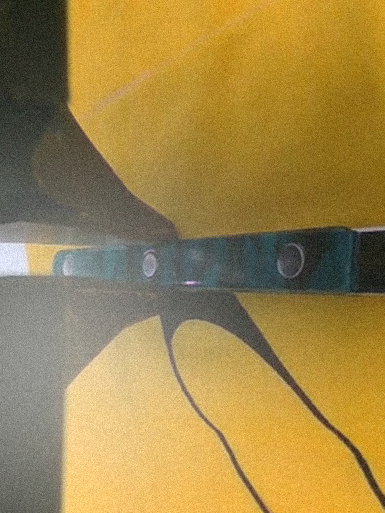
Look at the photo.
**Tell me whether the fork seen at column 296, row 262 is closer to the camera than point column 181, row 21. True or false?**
True.

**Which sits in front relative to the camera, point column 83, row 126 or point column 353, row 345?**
Point column 353, row 345.

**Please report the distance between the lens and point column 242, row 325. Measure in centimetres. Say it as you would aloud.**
Twelve centimetres.

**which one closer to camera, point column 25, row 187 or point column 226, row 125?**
Point column 25, row 187.

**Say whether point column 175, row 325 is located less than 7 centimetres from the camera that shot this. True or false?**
False.

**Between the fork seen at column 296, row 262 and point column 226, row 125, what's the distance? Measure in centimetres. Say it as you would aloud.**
Four centimetres.

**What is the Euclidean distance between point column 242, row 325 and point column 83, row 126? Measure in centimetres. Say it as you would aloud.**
Nine centimetres.

